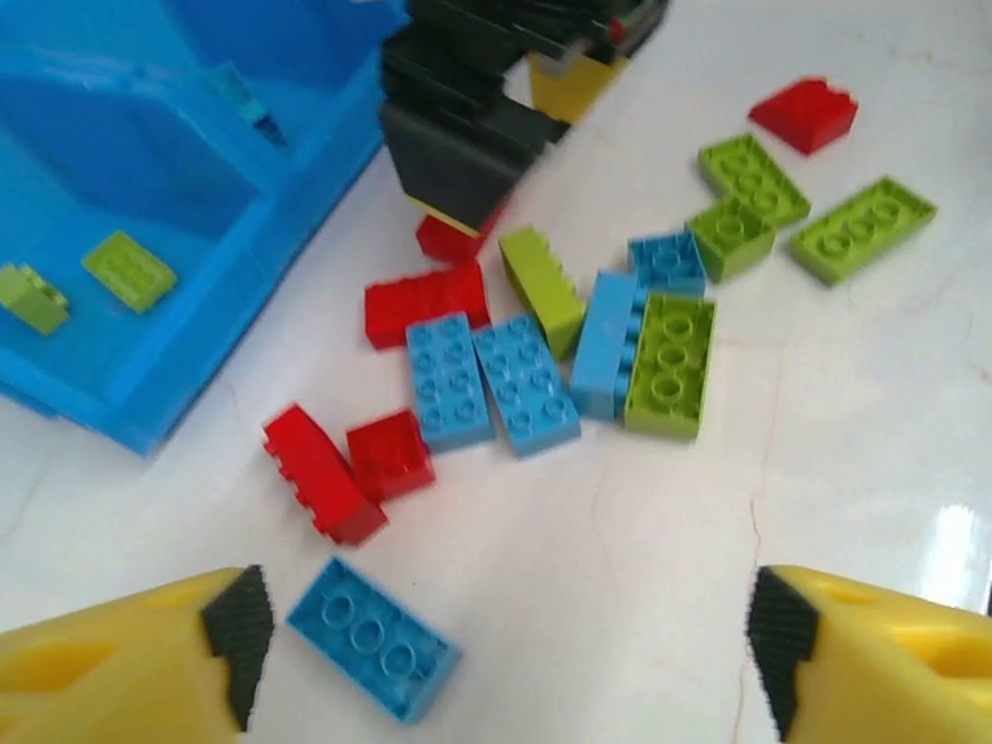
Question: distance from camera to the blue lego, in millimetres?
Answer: Around 234 mm.

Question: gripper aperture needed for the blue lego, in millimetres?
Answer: Around 30 mm.

